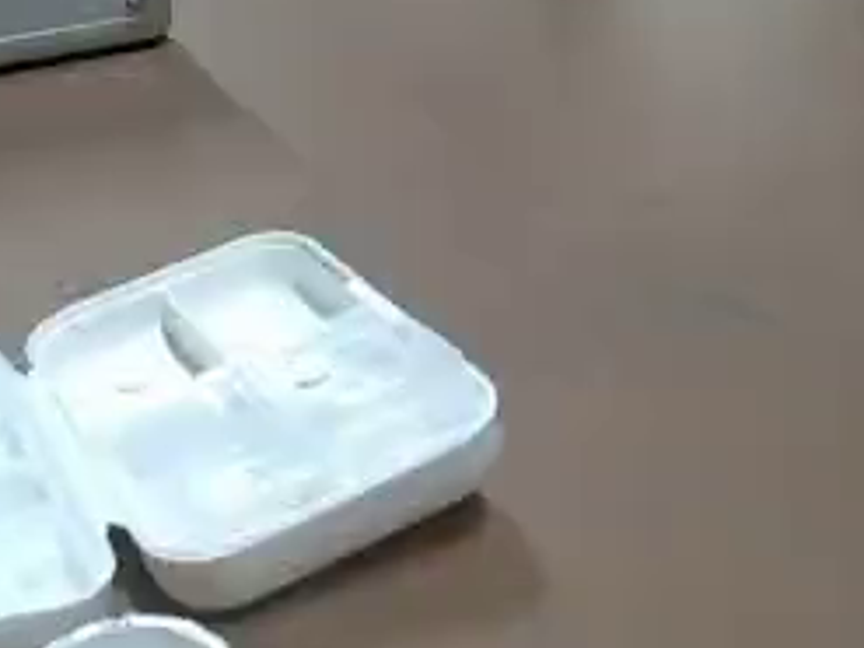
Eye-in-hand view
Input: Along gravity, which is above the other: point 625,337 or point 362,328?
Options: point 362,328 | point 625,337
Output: point 362,328
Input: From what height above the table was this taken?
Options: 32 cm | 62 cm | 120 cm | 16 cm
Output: 16 cm
